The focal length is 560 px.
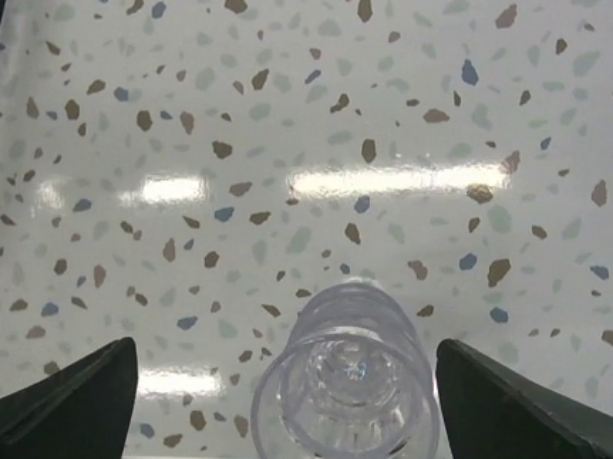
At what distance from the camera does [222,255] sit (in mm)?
496

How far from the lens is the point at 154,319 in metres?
0.500

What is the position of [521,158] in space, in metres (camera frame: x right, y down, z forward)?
(0.176, -0.058, 0.471)

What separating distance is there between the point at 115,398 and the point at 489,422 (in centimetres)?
8.2

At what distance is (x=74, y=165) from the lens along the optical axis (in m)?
0.517

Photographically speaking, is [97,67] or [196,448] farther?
[97,67]

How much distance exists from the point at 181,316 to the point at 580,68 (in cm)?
39.4

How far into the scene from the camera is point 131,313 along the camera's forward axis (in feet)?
1.648

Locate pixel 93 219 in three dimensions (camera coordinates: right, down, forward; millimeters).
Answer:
(-197, -9, 512)

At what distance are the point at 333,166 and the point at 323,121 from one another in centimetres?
4.0

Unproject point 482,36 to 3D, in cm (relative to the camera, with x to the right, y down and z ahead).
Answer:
(14.5, -15.8, 48.0)

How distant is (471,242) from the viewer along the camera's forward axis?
471 mm

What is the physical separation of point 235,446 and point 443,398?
0.389 metres

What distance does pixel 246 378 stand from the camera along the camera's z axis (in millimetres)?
486

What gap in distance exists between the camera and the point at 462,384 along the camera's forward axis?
0.124 metres

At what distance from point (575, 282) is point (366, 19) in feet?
0.919

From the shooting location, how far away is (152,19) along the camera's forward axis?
1.693ft

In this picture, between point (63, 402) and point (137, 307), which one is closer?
point (63, 402)

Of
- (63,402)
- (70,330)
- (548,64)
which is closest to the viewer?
(63,402)

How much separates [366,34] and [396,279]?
209 millimetres

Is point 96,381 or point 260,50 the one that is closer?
point 96,381

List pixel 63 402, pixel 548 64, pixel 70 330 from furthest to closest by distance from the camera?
pixel 70 330, pixel 548 64, pixel 63 402

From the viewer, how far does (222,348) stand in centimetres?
49.0
